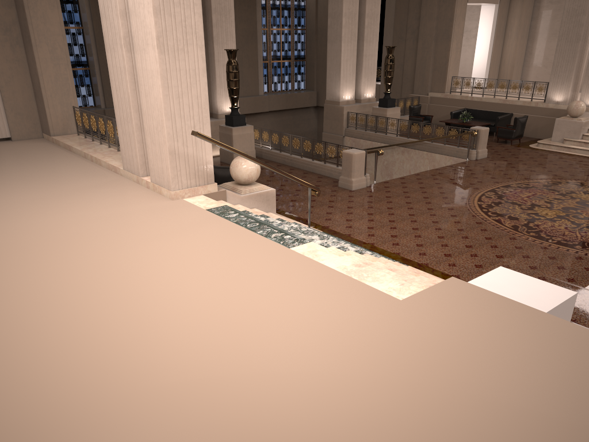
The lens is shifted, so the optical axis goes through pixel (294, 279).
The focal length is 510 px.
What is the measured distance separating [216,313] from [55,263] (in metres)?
2.10

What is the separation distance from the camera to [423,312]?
4.26 meters

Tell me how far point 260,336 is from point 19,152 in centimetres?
881

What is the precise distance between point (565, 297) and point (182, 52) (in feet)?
17.7

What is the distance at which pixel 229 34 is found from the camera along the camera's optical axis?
45.2 ft

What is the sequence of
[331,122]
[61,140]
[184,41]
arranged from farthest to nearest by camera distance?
[331,122], [61,140], [184,41]

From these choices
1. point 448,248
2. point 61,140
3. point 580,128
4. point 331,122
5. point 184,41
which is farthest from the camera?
point 331,122

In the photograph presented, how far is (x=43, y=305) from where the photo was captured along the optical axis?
4.38 m

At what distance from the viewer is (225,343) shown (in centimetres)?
384

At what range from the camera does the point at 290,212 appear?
32.1 ft

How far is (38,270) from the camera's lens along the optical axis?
16.6 feet

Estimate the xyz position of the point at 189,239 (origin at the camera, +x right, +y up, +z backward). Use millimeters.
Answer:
(-1206, 460, -5820)

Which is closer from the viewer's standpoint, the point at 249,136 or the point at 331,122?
the point at 249,136

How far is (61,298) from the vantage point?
4.49m

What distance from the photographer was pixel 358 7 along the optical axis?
640 inches

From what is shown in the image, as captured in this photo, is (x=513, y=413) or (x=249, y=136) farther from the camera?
(x=249, y=136)

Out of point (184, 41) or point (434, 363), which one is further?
point (184, 41)

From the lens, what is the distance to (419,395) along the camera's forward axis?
10.7 ft

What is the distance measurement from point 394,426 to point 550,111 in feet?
54.5

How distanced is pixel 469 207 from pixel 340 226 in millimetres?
2865

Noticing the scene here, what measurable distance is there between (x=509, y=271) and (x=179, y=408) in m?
3.82

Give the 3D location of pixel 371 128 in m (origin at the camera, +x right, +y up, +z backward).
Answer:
(2.59, 5.08, -17.09)

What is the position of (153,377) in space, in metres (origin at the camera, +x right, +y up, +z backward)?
(-0.96, -0.67, -3.45)
